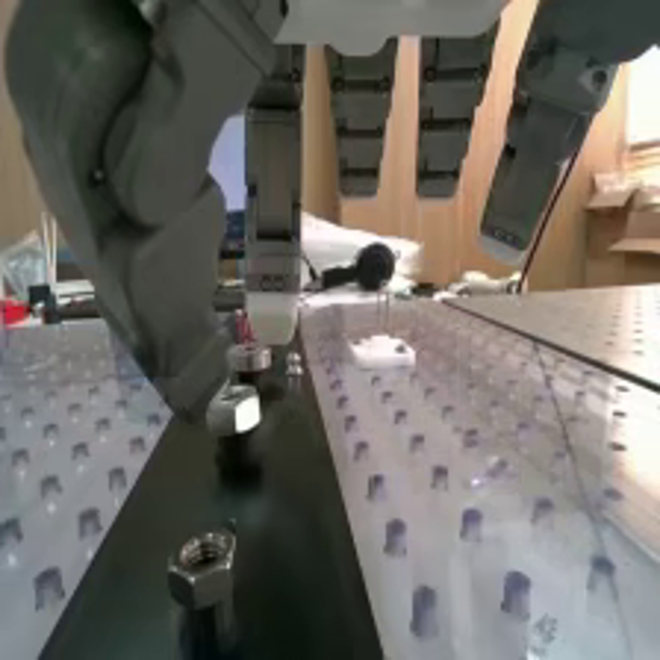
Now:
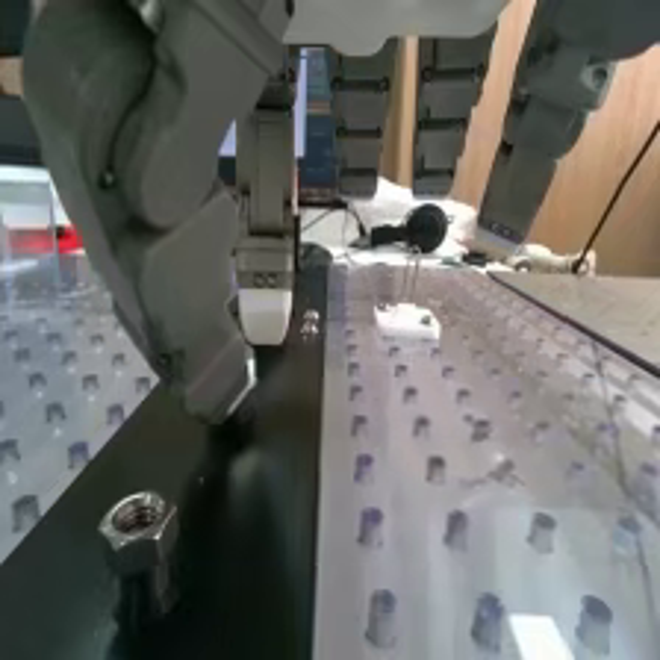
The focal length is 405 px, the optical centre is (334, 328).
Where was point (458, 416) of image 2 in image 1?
[447, 430]
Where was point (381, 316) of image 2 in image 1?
[358, 350]
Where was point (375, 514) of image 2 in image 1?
[397, 524]
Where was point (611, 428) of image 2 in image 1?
[579, 419]
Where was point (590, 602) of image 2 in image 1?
[596, 561]
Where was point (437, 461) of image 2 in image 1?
[439, 470]
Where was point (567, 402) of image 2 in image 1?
[538, 403]
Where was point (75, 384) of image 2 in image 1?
[64, 455]
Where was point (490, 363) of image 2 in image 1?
[464, 380]
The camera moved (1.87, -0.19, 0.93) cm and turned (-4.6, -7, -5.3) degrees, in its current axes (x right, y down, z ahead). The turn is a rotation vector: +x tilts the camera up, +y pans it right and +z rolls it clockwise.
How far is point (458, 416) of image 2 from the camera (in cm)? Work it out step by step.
In image 1: (447, 430)
Lens distortion: small, but non-square pixels can throw off triangulation
Depth: about 16.7 cm
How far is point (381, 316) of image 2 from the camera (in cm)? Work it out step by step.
In image 1: (358, 350)
Lens distortion: small
Corrected for the turn = (358, 350) rotated by (4.6, 7, 5.3) degrees = (407, 322)
Shift in x = 407 - 381 = 26 px
Pixels from centre = 407 - 334 = 73 px
Depth = (focal length * move right - pixels from centre * move ahead) / shift = (405 * 1.87 - 73 * 0.93) / 26 = (757.35 - 67.89) / 26 = 689.46 / 26 = 26.5 cm
